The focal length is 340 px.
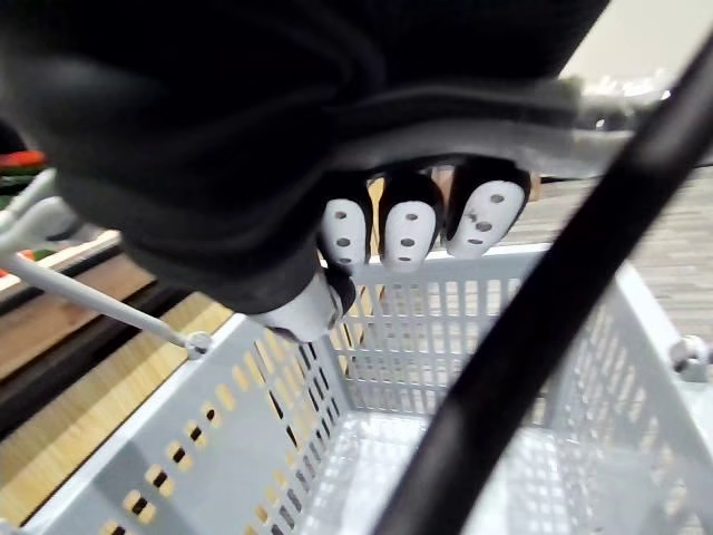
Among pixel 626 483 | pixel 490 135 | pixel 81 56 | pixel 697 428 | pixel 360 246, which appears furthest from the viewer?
pixel 626 483

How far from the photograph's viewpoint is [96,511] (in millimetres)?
166

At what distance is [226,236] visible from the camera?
0.062 metres

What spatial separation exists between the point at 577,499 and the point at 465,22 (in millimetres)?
337

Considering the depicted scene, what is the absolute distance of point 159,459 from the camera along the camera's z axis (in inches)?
7.77

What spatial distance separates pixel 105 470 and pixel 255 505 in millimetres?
126

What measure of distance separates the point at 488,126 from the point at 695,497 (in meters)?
0.177

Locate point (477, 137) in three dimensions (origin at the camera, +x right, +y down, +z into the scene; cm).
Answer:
(2.7, -3.0, 7.1)

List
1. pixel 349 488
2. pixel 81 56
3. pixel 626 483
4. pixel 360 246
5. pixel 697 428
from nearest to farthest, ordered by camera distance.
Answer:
pixel 81 56 < pixel 360 246 < pixel 697 428 < pixel 626 483 < pixel 349 488

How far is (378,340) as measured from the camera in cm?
35.6

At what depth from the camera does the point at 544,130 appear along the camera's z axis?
69mm

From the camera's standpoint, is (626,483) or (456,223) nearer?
(456,223)

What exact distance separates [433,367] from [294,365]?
0.143m

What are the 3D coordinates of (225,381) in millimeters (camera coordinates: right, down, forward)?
(-90, 75, 247)

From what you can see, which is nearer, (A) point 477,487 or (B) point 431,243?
(A) point 477,487

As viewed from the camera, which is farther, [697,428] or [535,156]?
[697,428]

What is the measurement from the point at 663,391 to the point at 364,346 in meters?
0.245

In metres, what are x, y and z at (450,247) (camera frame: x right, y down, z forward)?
(0.032, -0.010, 0.106)

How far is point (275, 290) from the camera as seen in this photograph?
0.080 metres

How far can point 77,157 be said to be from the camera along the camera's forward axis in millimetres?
49

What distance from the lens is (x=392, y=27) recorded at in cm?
5.4

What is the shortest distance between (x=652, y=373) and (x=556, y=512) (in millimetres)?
177

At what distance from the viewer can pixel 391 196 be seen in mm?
88
